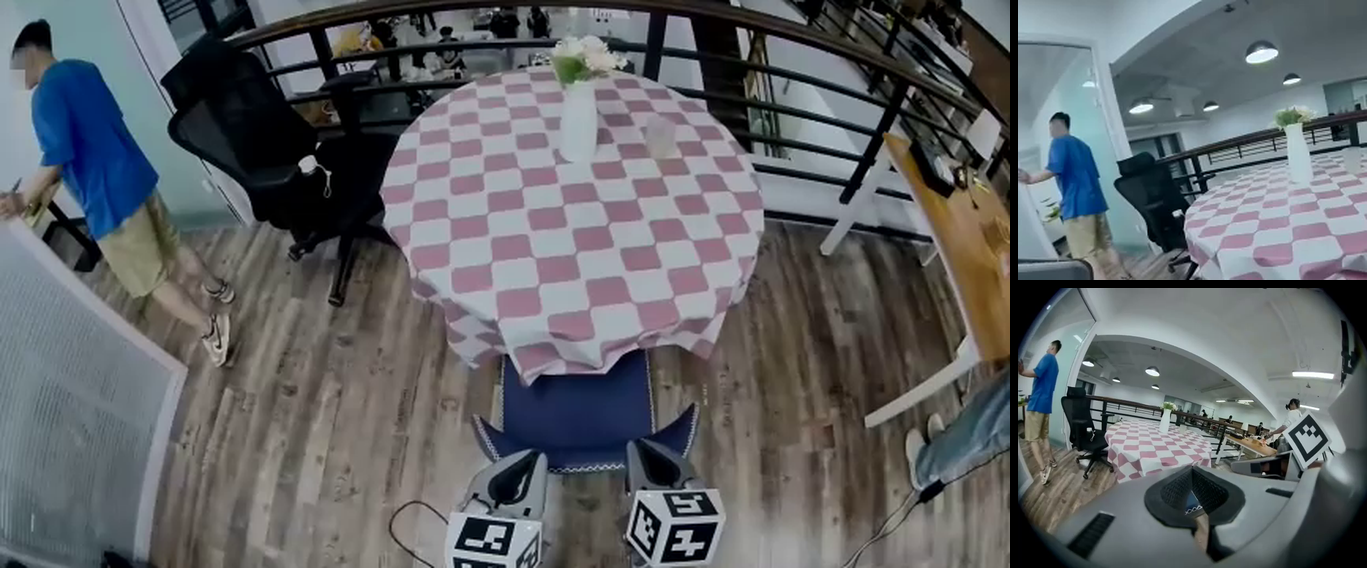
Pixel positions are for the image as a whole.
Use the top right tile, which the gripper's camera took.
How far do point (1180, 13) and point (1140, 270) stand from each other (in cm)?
236.2

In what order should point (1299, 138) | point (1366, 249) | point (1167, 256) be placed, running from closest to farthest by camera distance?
1. point (1366, 249)
2. point (1299, 138)
3. point (1167, 256)

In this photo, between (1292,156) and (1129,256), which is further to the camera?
(1129,256)

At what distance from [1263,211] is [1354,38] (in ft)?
18.84

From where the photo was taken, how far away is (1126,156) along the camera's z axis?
2073mm

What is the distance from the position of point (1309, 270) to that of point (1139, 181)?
1551 millimetres

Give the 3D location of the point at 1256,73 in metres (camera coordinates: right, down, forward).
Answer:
(1.710, -1.928, 5.447)

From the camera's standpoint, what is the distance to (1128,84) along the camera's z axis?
4601mm

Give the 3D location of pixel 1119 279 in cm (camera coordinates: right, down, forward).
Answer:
(-76.7, 123.2, 159.1)

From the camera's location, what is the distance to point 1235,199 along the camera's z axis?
726mm

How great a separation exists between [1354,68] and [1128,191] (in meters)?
5.72

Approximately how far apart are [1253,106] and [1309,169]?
5.56 meters

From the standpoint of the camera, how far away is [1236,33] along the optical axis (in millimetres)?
3827

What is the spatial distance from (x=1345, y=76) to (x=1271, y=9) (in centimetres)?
282.7

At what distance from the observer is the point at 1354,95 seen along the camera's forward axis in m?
4.53

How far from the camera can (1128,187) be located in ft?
5.19

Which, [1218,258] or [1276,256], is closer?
[1276,256]

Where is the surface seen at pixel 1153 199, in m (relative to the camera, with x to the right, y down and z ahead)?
(-0.332, 0.468, 1.597)

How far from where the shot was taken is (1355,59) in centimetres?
398.1

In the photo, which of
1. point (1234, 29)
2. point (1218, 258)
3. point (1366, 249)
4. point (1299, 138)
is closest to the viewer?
point (1366, 249)

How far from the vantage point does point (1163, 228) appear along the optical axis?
4.274ft

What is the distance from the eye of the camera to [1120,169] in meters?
1.68

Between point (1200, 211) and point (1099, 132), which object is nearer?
point (1200, 211)
